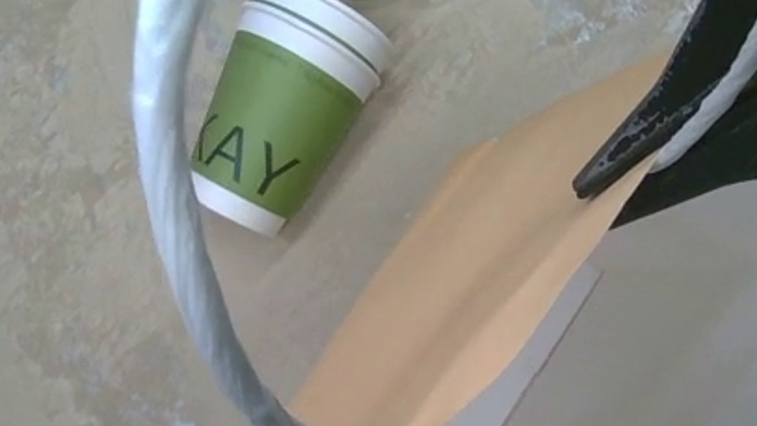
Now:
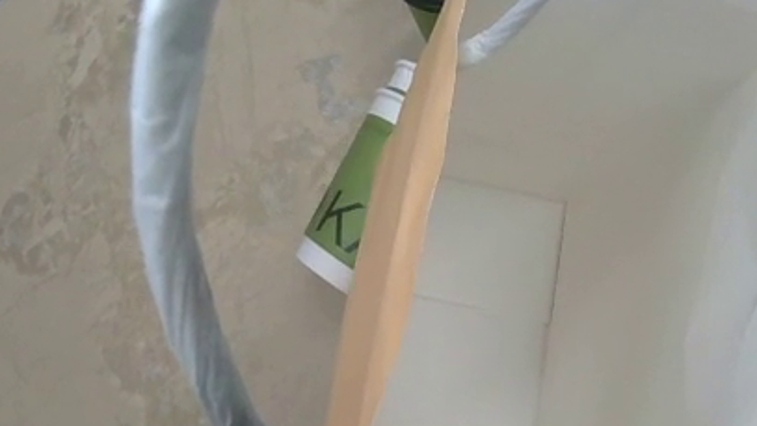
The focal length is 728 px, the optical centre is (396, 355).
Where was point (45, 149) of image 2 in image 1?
out of view
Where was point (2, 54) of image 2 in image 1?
out of view
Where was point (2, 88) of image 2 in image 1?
out of view
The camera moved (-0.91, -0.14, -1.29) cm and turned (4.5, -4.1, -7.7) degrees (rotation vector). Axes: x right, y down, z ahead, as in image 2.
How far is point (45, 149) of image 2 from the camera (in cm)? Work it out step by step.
In image 1: out of view, so can't triangulate
Estimated depth ≈ 55.8 cm
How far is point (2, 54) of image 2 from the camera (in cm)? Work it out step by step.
In image 1: out of view, so can't triangulate
Estimated depth ≈ 58.4 cm
